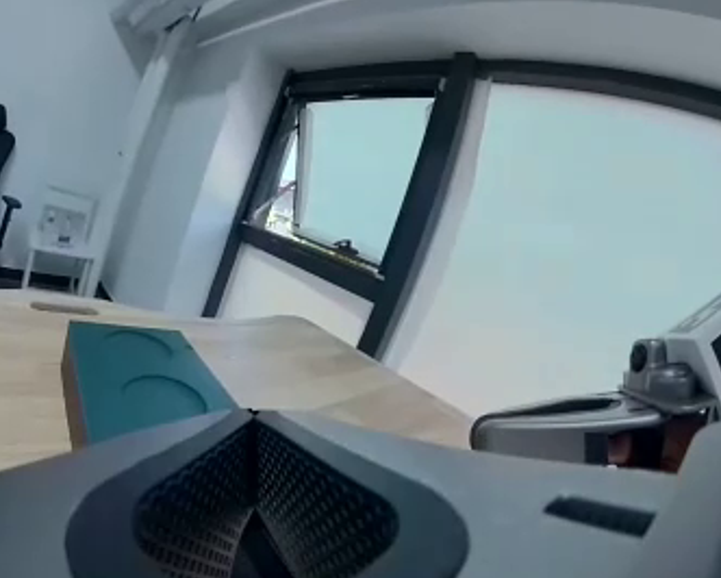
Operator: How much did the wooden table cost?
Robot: I can't tell what the table cost from a photo.
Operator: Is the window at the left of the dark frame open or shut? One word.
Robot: Open
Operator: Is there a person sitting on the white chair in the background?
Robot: No, nobody is sitting on the white chair.
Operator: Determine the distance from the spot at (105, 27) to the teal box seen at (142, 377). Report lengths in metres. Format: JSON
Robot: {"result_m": 2.513}
